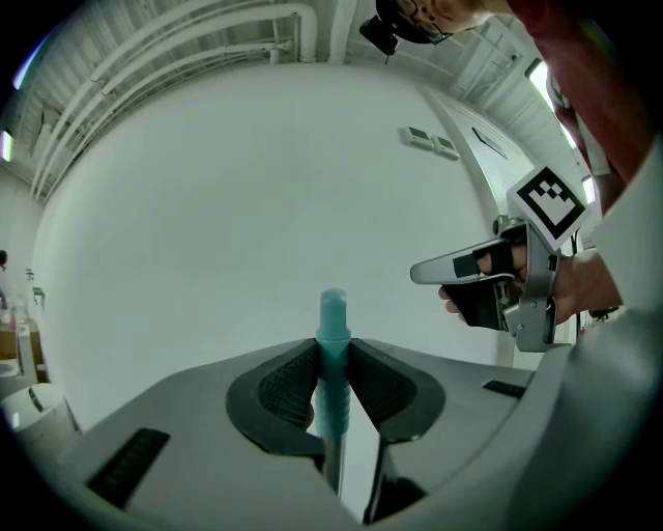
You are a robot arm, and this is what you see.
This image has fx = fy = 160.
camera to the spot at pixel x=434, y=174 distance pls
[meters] 0.360 meters.
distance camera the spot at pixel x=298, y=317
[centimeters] 24.5 centimeters.
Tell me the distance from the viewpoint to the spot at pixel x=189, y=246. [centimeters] 25.0 centimeters.
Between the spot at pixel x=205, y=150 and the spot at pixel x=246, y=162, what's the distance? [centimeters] 16.3 centimeters.
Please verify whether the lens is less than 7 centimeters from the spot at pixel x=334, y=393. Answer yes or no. No.
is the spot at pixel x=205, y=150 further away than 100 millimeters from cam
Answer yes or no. Yes.
